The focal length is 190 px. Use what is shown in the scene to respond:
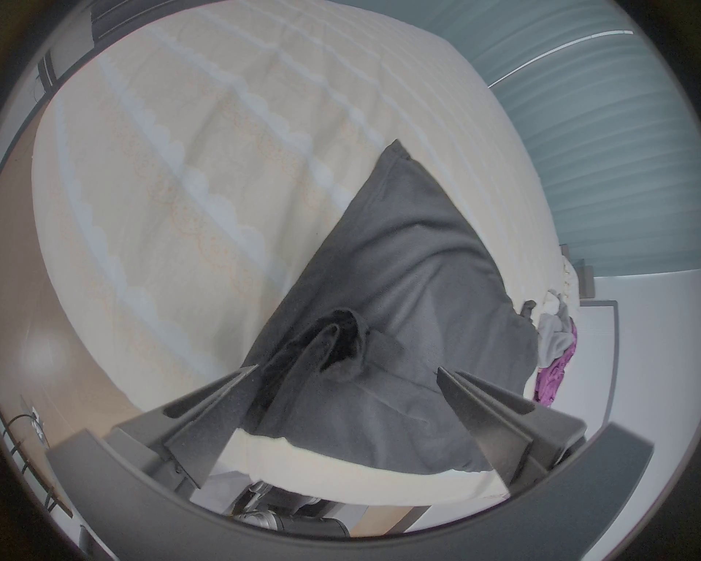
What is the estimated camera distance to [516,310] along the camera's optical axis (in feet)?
0.993

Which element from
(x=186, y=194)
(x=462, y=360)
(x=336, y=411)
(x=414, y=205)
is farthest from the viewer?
(x=462, y=360)

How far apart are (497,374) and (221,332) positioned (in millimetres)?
389

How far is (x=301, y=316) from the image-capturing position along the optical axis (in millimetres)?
119

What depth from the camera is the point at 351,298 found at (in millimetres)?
135

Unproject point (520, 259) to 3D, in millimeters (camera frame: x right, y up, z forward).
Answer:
(369, 46, 323)

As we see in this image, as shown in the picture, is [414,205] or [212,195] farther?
[414,205]

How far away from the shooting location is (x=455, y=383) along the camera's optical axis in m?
0.075

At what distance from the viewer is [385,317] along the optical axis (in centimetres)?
14.7

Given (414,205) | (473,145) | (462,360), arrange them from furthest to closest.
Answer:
1. (473,145)
2. (462,360)
3. (414,205)

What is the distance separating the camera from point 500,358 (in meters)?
0.253

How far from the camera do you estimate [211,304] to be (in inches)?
3.88

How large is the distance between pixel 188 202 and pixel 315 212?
0.086m

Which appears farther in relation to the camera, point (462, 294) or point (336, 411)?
point (462, 294)

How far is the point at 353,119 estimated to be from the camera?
0.147 m

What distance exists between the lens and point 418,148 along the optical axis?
0.608 ft

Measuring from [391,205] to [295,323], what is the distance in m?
0.120

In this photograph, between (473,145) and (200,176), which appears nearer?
(200,176)

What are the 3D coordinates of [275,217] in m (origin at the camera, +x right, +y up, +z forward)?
(-0.049, 0.042, 0.117)

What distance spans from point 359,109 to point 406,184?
9.6 centimetres

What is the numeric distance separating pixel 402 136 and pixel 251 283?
8.32 inches

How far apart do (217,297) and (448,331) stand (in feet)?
0.679

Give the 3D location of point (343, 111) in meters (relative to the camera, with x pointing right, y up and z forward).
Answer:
(-0.006, 0.161, 0.142)
